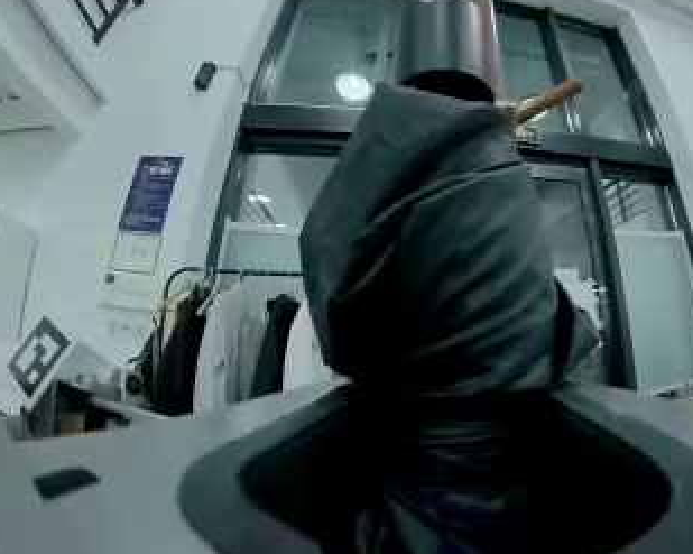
depth excess of the spot at pixel x=214, y=14 over the spot at pixel x=274, y=346 (metres) = 0.8
the spot at pixel x=319, y=14 camera distance (metres) = 2.5
the spot at pixel x=655, y=171 camera depth (metres) = 1.9
